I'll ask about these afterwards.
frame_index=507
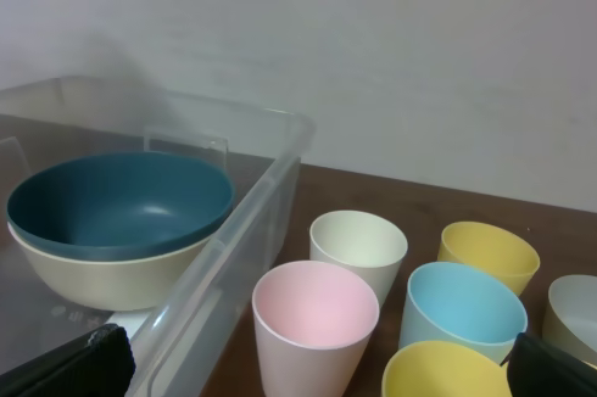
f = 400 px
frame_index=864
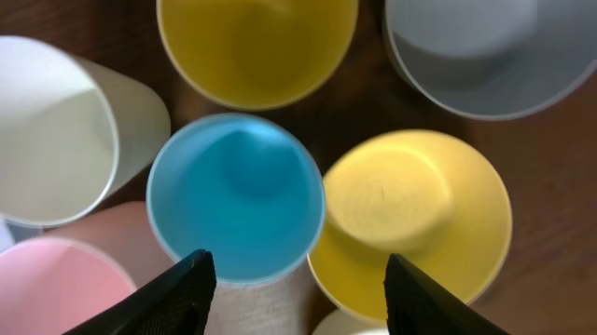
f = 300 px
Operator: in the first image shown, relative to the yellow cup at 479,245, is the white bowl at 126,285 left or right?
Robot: left
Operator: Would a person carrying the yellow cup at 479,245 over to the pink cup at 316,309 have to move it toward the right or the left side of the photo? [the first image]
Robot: left
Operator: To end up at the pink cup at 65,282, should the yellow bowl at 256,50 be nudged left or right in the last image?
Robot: left
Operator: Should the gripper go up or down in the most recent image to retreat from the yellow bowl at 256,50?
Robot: down
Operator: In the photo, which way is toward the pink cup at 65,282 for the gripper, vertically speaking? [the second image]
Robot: down
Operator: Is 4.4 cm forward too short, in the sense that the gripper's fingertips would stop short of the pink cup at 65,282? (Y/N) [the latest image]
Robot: Y
